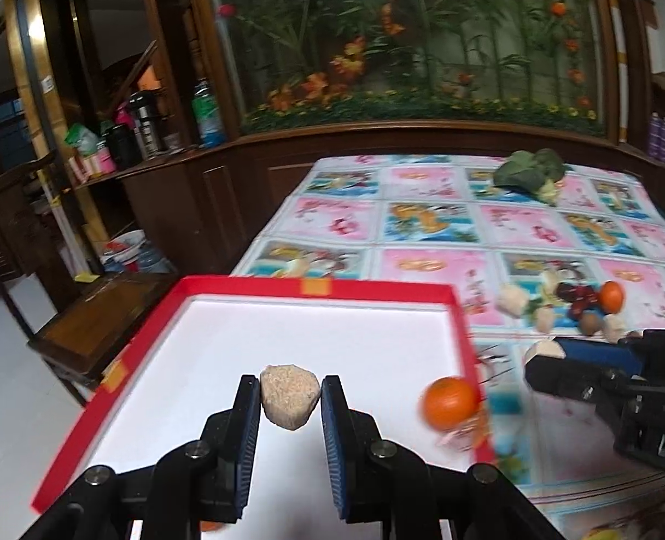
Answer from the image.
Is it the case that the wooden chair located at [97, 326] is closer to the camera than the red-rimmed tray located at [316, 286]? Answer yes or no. No
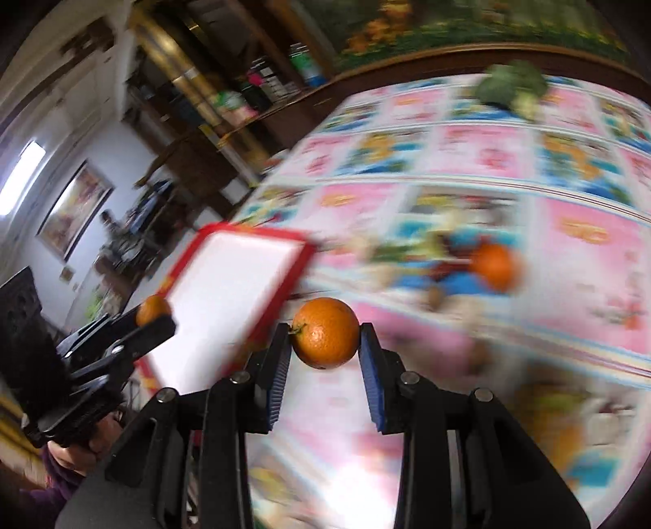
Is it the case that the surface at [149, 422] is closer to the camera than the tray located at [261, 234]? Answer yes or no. Yes
